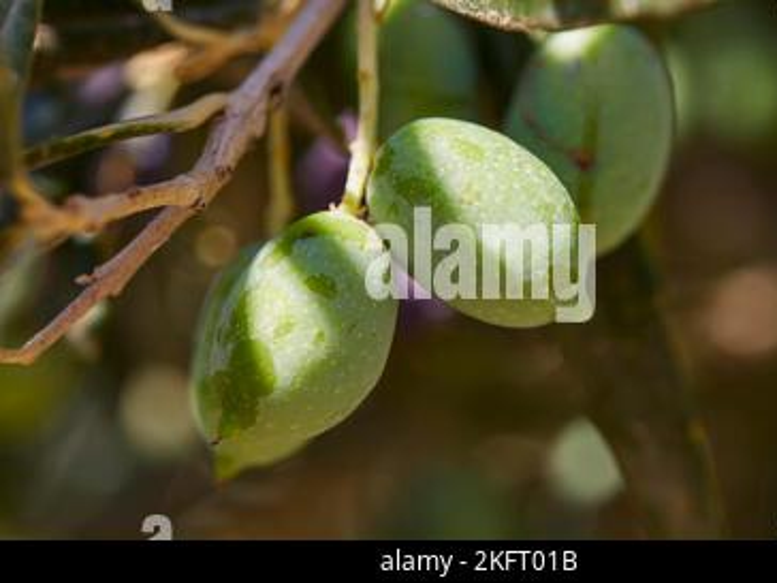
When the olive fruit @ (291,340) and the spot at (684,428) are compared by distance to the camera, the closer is the olive fruit @ (291,340).
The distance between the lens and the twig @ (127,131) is 21.3 cm.
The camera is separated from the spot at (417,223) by 21.3 cm.
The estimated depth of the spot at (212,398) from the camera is 21.8 cm.
